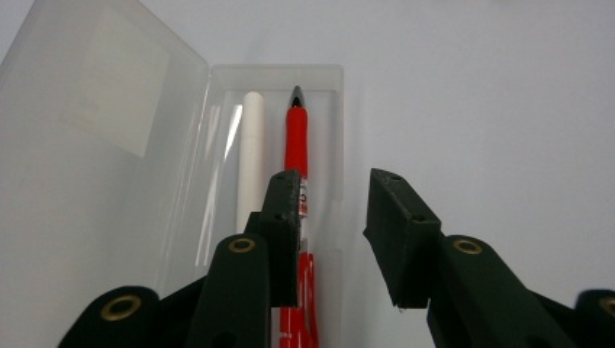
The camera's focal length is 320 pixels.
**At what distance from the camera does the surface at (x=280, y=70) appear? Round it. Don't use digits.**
eighteen centimetres

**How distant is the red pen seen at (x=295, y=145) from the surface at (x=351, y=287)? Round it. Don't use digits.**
seven centimetres

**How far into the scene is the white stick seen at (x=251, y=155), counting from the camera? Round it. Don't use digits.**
sixteen centimetres

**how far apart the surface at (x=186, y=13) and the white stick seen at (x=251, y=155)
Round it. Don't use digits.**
thirteen centimetres

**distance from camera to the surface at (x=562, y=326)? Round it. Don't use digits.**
six centimetres

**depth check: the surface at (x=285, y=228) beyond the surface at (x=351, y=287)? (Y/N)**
N

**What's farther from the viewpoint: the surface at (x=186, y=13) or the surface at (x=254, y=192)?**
the surface at (x=186, y=13)

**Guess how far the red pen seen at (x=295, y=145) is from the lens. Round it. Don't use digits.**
sixteen centimetres

